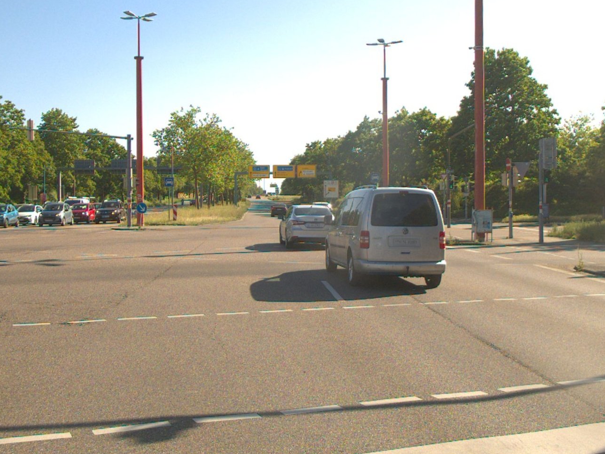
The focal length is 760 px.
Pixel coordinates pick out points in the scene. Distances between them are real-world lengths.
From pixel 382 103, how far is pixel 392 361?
4863 centimetres

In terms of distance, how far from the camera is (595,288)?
14873mm

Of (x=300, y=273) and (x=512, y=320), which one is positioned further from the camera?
(x=300, y=273)

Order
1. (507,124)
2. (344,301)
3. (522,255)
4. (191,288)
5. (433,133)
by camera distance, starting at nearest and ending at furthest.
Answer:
(344,301)
(191,288)
(522,255)
(507,124)
(433,133)

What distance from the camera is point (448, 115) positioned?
7504 centimetres

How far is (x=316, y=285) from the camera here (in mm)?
14465

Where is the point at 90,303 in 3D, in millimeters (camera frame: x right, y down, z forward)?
(-3274, 1127, 11676)

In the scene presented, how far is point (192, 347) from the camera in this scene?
837cm

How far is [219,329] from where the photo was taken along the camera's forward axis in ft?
31.3

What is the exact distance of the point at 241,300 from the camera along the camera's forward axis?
12.2m

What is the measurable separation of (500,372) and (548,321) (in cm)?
376

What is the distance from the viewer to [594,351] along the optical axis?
8.54 m

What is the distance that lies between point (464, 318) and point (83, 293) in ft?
20.8

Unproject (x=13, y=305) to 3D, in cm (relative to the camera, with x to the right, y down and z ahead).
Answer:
(-437, 114, 1136)

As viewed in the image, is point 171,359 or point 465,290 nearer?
point 171,359

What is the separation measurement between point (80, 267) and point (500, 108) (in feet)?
183

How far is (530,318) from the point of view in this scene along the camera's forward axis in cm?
1087

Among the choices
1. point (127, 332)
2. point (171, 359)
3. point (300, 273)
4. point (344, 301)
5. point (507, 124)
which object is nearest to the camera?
point (171, 359)

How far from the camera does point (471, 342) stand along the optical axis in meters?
9.02

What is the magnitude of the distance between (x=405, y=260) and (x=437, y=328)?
12.4 feet

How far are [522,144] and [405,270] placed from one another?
5345cm

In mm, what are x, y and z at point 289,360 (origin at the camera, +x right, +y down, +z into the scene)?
(-134, 1282, 7746)

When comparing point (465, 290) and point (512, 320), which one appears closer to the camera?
point (512, 320)
